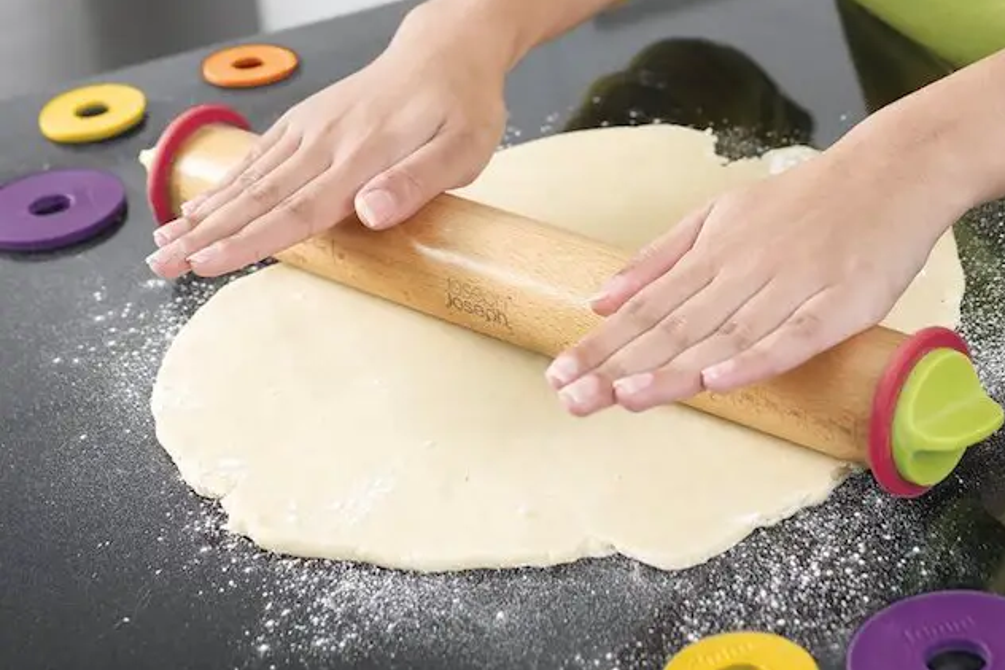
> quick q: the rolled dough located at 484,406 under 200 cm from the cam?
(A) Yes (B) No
(A)
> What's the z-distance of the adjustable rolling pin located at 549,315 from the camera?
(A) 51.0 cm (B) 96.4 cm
(B)
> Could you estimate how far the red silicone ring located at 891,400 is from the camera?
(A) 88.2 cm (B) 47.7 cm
(A)
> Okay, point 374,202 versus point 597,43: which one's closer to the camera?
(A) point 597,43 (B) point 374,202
(B)
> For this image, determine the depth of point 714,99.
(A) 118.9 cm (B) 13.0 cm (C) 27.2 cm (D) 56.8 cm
(A)
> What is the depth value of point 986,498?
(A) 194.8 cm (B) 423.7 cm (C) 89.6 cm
(C)
